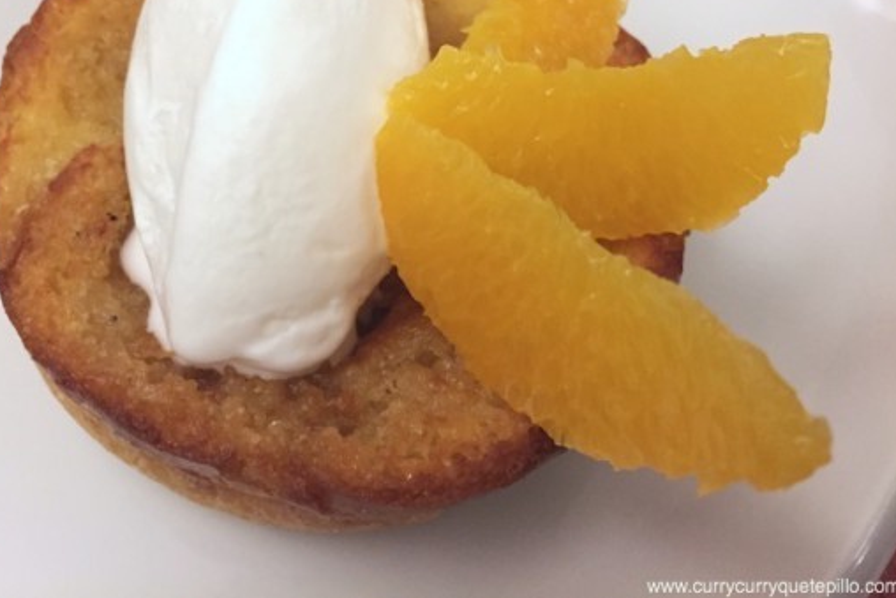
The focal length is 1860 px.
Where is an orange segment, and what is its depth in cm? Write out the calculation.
Location: (582, 325)
Edges: (378, 177), (798, 480)
Size in pixels = √((798 - 378)² + (480 - 177)²) = 518 px
Actual size ≈ 6.2 cm
Distance = focal length · actual size / size in pixels = 1860 · 6.2 / 518 = 22.3 cm
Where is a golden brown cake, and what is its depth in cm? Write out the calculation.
Location: (235, 420)
Edges: (18, 34), (436, 510)
Size in pixels = √((436 - 18)² + (510 - 34)²) = 633 px
Actual size ≈ 8.7 cm
Distance = focal length · actual size / size in pixels = 1860 · 8.7 / 633 = 25.6 cm
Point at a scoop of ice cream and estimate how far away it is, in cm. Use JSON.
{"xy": [267, 106], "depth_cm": 23.4}
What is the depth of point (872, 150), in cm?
28.3
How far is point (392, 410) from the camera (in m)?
0.25
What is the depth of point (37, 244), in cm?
26.2
